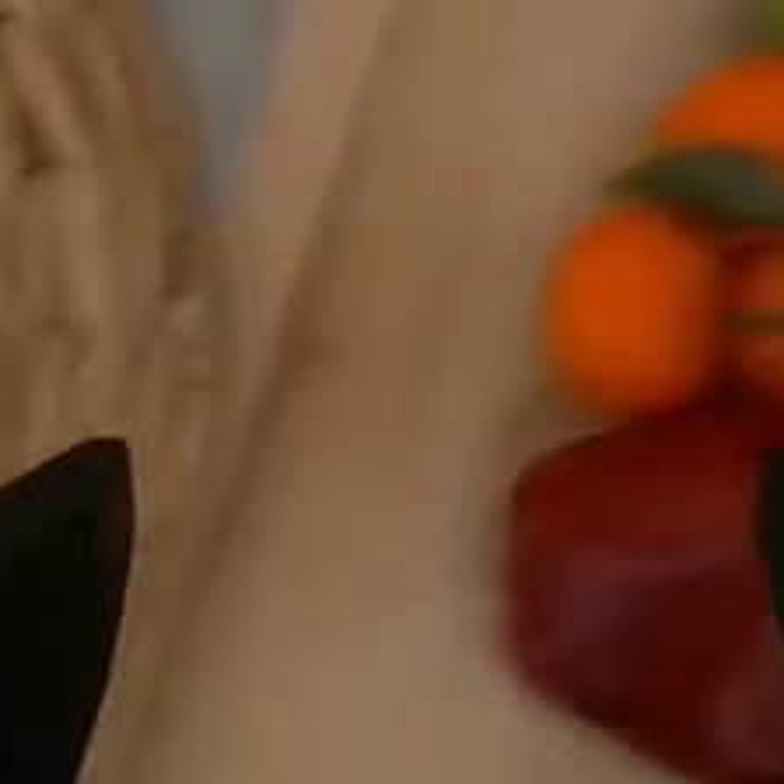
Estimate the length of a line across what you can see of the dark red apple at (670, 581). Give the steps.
Real span ≈ 6.6 cm
Opposite edges: (662, 414), (680, 771)
Span in pixels = √((680 - 662)² + (771 - 414)²) = 357 px
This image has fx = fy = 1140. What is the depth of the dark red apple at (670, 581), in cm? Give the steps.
Depth = focal length × real span / span in pixels = 1140 × 6.6 / 357 = 21.1 cm
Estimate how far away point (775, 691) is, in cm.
19.8
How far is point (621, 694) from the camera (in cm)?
20.6
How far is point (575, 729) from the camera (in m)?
0.272
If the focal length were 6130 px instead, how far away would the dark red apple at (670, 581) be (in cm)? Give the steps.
Depth = focal length × real span / span in pixels = 6130 × 6.6 / 357 = 113.3 cm
